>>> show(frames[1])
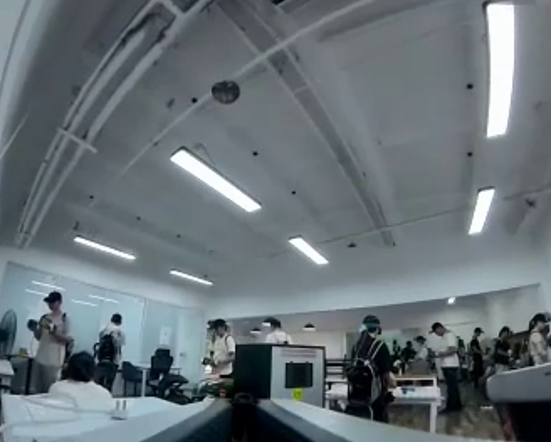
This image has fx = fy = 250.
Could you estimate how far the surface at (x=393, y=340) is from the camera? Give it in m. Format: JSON {"answer_m": 5.04}
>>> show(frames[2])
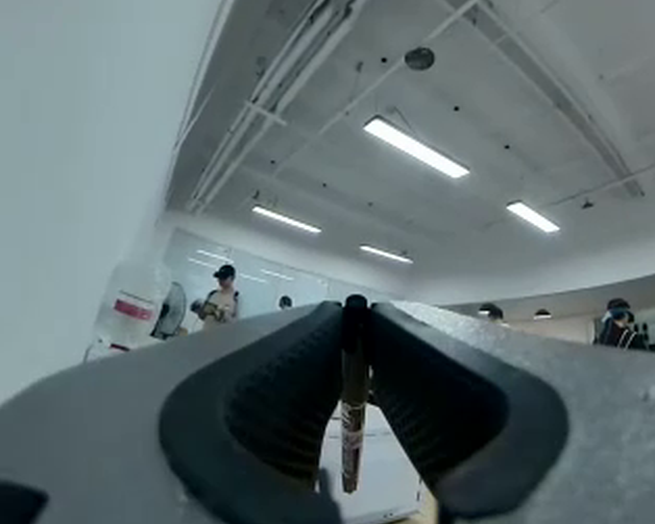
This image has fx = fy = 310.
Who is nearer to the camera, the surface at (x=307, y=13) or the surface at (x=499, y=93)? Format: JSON {"answer": "surface at (x=307, y=13)"}
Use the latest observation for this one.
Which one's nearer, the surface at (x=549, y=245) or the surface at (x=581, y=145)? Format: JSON {"answer": "surface at (x=581, y=145)"}
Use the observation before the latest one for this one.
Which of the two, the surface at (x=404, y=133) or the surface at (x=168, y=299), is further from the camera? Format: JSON {"answer": "surface at (x=168, y=299)"}
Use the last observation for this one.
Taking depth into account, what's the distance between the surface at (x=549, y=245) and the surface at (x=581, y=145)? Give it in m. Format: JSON {"answer_m": 2.22}
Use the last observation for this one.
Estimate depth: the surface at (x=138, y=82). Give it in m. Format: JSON {"answer_m": 0.58}
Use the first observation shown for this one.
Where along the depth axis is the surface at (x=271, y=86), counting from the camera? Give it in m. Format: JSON {"answer_m": 2.65}
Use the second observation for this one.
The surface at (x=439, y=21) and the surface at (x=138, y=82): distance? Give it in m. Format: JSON {"answer_m": 2.54}
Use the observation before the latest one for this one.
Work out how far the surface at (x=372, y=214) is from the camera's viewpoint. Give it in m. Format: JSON {"answer_m": 4.47}
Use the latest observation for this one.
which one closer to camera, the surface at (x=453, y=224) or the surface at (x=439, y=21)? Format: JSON {"answer": "surface at (x=439, y=21)"}
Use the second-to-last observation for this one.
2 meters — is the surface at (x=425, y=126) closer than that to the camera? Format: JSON {"answer": false}
